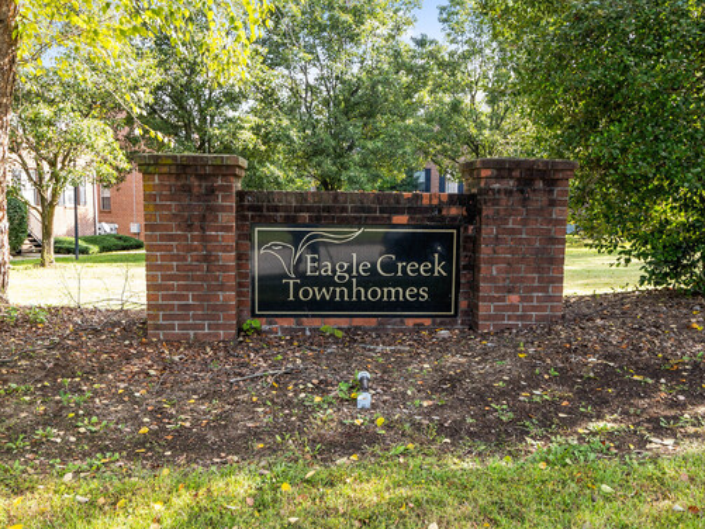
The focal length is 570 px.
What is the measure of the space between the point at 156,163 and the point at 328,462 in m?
3.05

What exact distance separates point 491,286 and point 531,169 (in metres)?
1.14

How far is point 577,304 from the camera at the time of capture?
6.50 meters

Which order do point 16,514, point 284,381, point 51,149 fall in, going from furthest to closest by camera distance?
point 51,149
point 284,381
point 16,514

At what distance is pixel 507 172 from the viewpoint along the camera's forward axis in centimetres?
525

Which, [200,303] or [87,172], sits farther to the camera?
[87,172]

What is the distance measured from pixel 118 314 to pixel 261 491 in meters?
3.97

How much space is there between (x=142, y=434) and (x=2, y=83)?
441 centimetres

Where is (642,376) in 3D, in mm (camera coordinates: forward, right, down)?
(4351, 2208, 851)

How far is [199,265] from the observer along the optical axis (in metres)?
5.06

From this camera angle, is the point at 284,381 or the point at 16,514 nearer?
the point at 16,514

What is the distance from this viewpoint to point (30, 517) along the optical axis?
8.65ft

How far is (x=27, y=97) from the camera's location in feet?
48.9

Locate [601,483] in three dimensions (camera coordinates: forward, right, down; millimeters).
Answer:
(2929, 1273, 1118)

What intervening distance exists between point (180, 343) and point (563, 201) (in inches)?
147

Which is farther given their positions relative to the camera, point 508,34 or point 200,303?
point 508,34

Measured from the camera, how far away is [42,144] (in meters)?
14.8

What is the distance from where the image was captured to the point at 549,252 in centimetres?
533

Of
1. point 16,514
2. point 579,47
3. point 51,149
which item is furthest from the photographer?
point 51,149

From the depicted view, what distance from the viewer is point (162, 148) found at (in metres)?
20.2

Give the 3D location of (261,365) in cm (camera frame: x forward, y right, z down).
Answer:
(467, -74, 82)

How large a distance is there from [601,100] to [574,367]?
345 centimetres

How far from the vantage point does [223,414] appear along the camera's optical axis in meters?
3.82
